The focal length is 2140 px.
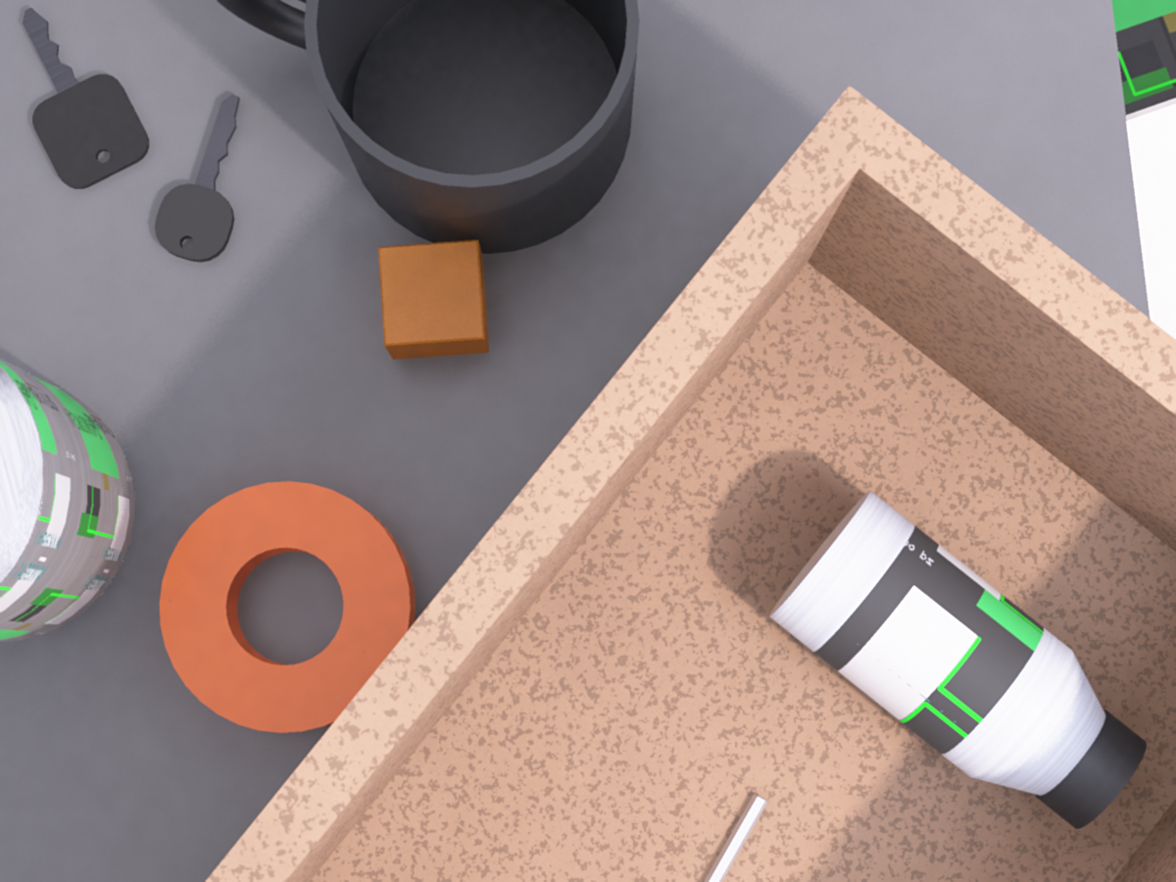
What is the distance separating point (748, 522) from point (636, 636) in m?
0.04

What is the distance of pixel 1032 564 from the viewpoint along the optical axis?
0.60 m

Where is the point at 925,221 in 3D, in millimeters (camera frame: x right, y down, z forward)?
(78, -50, 491)

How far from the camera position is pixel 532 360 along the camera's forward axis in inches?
23.92

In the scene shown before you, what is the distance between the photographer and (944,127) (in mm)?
615

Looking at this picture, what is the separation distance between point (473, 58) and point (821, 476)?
0.15 metres

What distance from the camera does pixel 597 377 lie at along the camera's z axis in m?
0.61

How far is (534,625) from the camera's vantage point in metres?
0.60

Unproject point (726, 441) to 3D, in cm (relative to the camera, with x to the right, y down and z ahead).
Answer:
(3.9, 0.0, 60.2)

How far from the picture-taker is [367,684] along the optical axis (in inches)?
18.86

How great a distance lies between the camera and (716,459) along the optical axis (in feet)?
1.97

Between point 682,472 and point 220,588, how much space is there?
132mm

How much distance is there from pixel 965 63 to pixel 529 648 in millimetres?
209

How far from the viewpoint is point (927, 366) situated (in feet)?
1.98
